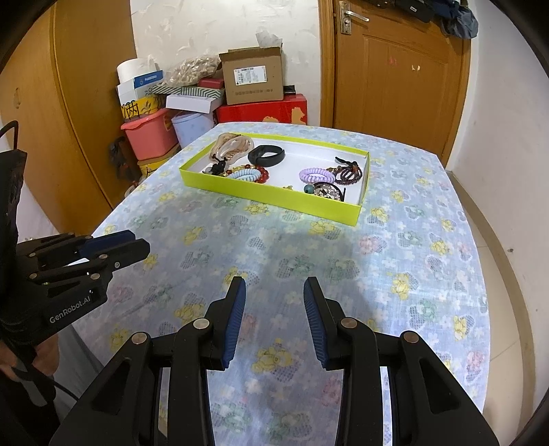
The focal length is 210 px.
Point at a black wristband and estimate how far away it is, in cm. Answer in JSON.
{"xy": [256, 158], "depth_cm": 33.2}
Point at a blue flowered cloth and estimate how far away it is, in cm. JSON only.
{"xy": [403, 270], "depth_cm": 19.4}
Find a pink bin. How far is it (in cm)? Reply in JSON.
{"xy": [151, 135], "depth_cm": 74.2}
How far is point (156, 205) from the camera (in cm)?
29.9
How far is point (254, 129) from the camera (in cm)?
47.9
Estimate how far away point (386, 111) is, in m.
0.856
